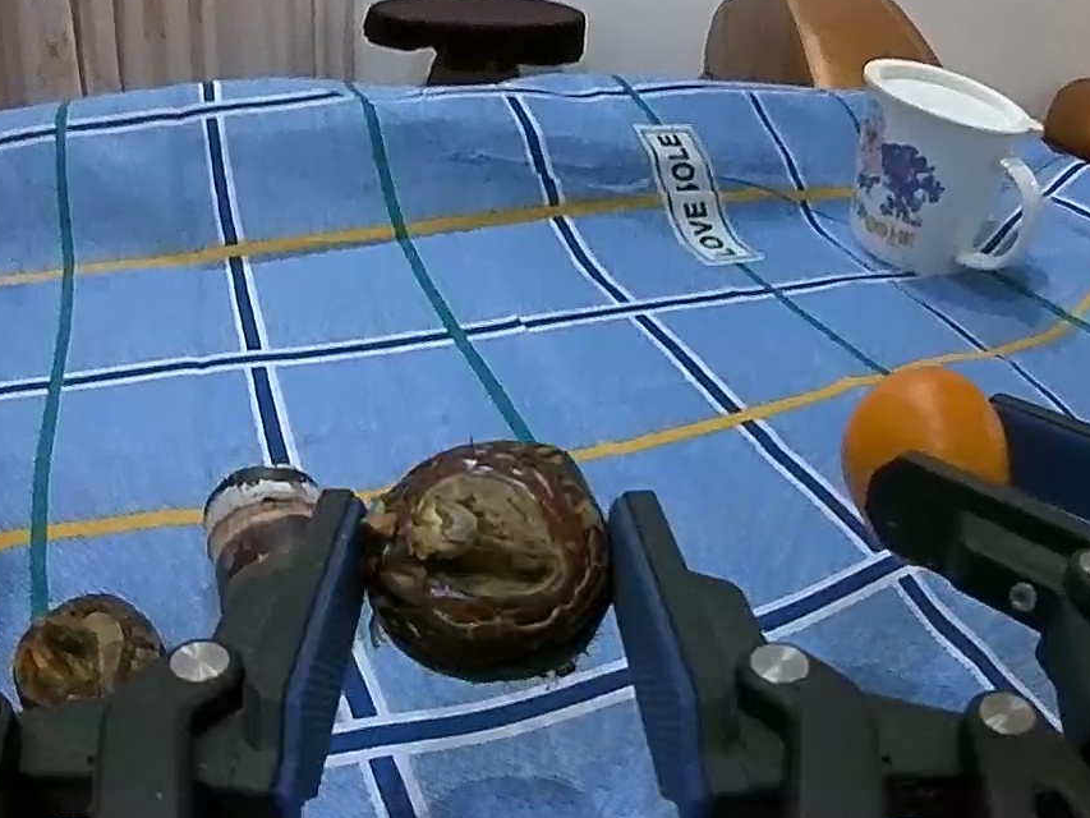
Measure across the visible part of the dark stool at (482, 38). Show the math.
Real size ≈ 58.7 cm
Opposite edges: (367, 38), (584, 38)
Apparent size = 584 − 367 = 217 px
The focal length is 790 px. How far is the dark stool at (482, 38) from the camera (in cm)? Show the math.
Depth = focal length × real size ÷ apparent size = 790 × 58.7 ÷ 217 = 213.7 cm
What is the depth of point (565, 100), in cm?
40.9
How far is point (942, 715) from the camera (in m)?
0.069
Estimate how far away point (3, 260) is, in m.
0.318
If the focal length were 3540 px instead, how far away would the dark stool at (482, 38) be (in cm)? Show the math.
Depth = focal length × real size ÷ apparent size = 3540 × 58.7 ÷ 217 = 957.6 cm
